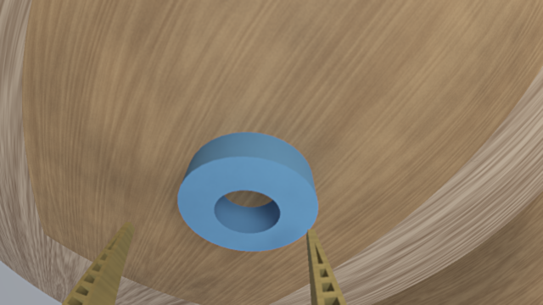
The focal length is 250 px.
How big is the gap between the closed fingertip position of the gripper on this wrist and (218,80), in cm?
6.7

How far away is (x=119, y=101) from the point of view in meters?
0.100

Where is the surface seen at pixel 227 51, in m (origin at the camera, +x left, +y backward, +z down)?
(0.017, -0.089, -0.040)

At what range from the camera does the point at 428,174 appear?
12.7cm

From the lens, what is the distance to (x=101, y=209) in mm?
145

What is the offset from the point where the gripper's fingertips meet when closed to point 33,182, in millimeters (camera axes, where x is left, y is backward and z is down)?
(169, -27, -12)

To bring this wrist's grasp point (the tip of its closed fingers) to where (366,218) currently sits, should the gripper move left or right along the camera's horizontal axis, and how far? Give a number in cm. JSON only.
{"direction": "right", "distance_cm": 8.9}

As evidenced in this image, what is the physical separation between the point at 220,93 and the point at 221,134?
0.066ft

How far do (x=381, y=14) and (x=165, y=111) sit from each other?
3.98 inches

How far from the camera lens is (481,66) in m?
0.087

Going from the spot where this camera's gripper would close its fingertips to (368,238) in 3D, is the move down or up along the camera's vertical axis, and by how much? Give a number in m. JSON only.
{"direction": "down", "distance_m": 0.026}

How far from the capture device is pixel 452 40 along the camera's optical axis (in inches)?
3.23

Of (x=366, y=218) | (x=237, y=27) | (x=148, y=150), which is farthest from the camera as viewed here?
(x=366, y=218)

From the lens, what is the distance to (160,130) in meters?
0.110

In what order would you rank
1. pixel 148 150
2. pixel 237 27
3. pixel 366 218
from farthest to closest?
pixel 366 218
pixel 148 150
pixel 237 27

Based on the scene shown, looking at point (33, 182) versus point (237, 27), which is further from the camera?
point (33, 182)

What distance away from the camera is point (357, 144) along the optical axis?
4.52 inches

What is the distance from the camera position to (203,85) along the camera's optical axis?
0.097 m

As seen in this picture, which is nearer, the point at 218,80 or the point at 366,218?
the point at 218,80

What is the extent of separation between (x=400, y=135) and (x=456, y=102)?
0.124 ft

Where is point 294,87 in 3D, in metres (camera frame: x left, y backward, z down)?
(-0.010, -0.099, -0.027)

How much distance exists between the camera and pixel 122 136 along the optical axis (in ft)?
0.364

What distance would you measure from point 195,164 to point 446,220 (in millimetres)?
190

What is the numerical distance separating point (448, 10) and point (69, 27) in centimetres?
17.1

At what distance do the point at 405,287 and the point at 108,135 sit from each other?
12.89 inches

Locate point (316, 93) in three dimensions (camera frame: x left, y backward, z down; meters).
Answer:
(-0.019, -0.100, -0.025)
